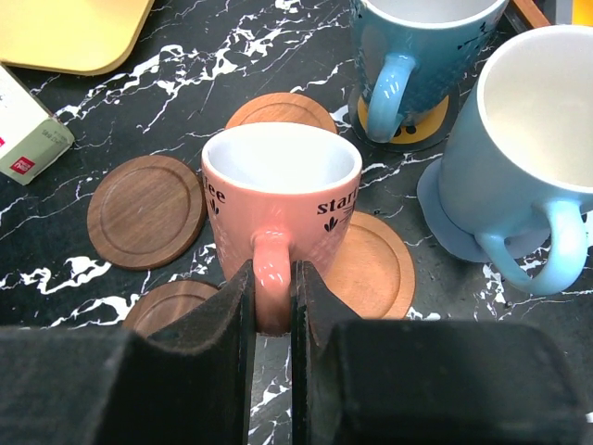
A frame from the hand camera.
[request] Quick one: point (186, 324) or point (299, 115), which is farther out from the camera? Return JSON.
[reply] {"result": "point (299, 115)"}
[request] which of point (179, 204) and point (232, 424) does the camera see from farther away
Return JSON.
[reply] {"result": "point (179, 204)"}
[request] Work out how far point (374, 185) is from the camera's viewpoint. [centimetres] Return JSON.
[reply] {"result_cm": 26.2}
[request] What distance separates point (89, 219) from the camera? [centimetres] Return JSON.
[reply] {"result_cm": 26.6}
[request] I'd like to know the distance between point (179, 204) and point (89, 219). [centimetres] Return JSON.
[reply] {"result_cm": 6.8}
[request] In this picture, how far from the camera is point (378, 162)? [centimetres] Return JSON.
[reply] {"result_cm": 26.7}
